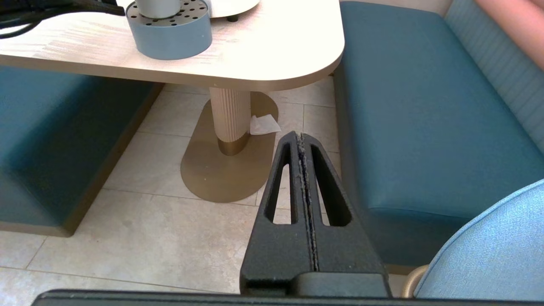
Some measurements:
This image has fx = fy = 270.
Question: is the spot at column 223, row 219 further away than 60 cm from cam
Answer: Yes.

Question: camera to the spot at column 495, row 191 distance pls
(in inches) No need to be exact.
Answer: 25 in.

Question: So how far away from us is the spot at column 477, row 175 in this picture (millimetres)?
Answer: 658 mm.

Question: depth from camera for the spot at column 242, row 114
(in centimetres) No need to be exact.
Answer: 109 cm.

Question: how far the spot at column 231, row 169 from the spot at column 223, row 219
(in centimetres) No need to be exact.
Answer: 23 cm.

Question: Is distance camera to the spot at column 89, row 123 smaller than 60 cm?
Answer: No.

